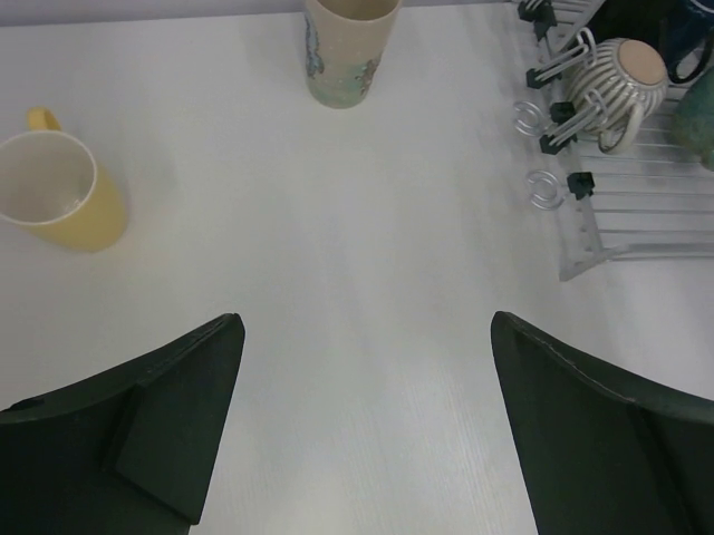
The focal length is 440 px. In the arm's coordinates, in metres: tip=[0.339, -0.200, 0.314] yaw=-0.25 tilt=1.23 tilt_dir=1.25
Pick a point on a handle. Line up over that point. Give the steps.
Handle: pixel (40, 119)
Spot straight below the gripper: (310, 390)
Offset right in the picture ≈ -0.237 m
Offset up in the picture ≈ 0.202 m
Picture right, in the arm's axes = (cos(yaw), sin(yaw)) = (cos(-0.25), sin(-0.25)) = (0.969, -0.247)
Picture up, in the arm's axes = (-sin(yaw), cos(yaw)) = (0.247, 0.969)
Move = offset right · picture right + offset up · picture up = -0.237 · (0.969, -0.247) + 0.202 · (0.247, 0.969) = (-0.180, 0.254) m
Goal = tip + move = (0.339, -0.200) + (-0.180, 0.254) = (0.159, 0.054) m
Length of the move = √((-0.180)² + 0.254²) = 0.311 m
Lined up before moving (within 0.02 m)? 0.311 ≥ 0.02, so no
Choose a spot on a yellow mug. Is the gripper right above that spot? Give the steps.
Yellow mug: pixel (58, 194)
Spot straight below the gripper: (310, 390)
Offset right in the picture ≈ -0.249 m
Offset up in the picture ≈ 0.173 m
Picture right, in the arm's axes = (cos(yaw), sin(yaw)) = (cos(-0.25), sin(-0.25)) = (0.969, -0.247)
Picture up, in the arm's axes = (-sin(yaw), cos(yaw)) = (0.247, 0.969)
Move = offset right · picture right + offset up · picture up = -0.249 · (0.969, -0.247) + 0.173 · (0.247, 0.969) = (-0.199, 0.229) m
Goal = tip + move = (0.339, -0.200) + (-0.199, 0.229) = (0.140, 0.029) m
Length of the move = √((-0.199)² + 0.229²) = 0.303 m
Lined up (within 0.02 m)? 0.303 ≥ 0.02, so no
